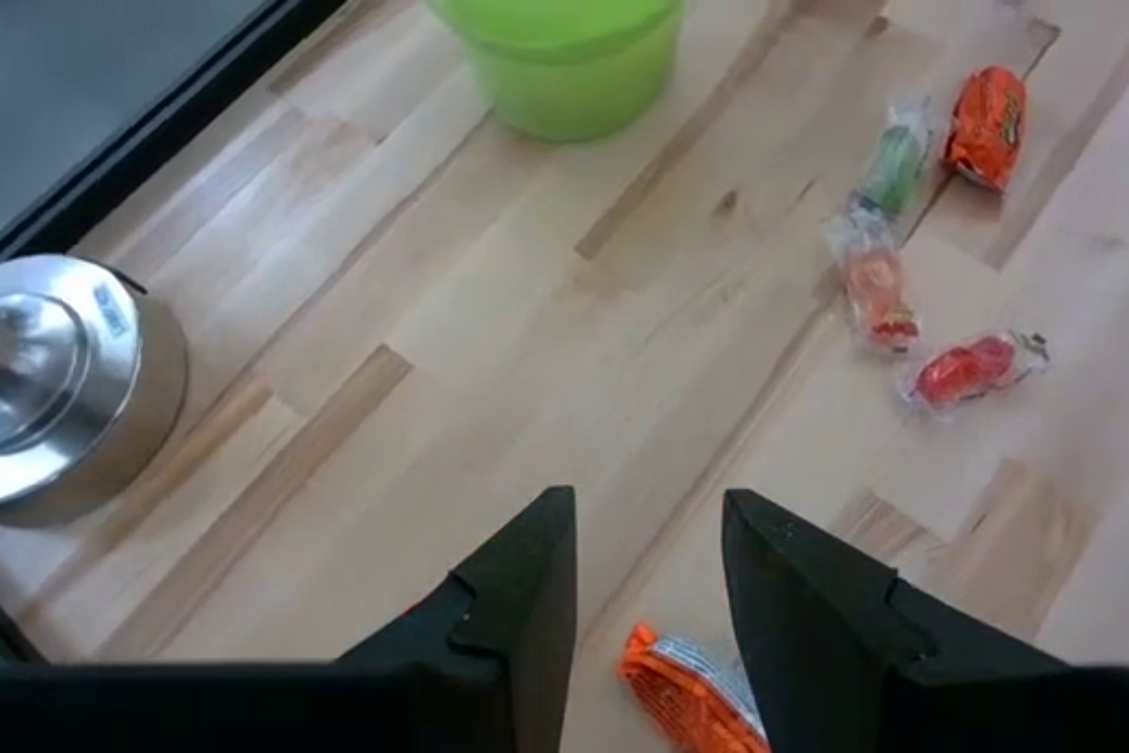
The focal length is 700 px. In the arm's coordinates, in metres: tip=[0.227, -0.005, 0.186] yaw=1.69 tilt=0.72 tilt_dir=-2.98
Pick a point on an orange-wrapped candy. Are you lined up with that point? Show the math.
Orange-wrapped candy: pixel (987, 117)
Spot straight below the gripper: (633, 614)
Gap right in the image ≈ 0.179 m
Gap up in the image ≈ 0.230 m
Image right, in the arm's axes = (cos(yaw), sin(yaw)) = (cos(1.69), sin(1.69)) = (-0.119, 0.993)
Image up, in the arm's axes = (-sin(yaw), cos(yaw)) = (-0.993, -0.119)
Move = gap right × image right + gap up × image up = 0.179 × (-0.119, 0.993) + 0.230 × (-0.993, -0.119) = (-0.250, 0.150) m
Goal = tip + move = (0.227, -0.005) + (-0.250, 0.150) = (-0.023, 0.145) m
Distance to move = √((-0.250)² + 0.150²) = 0.292 m
Lined up (within 0.02 m)? 0.292 ≥ 0.02, so no
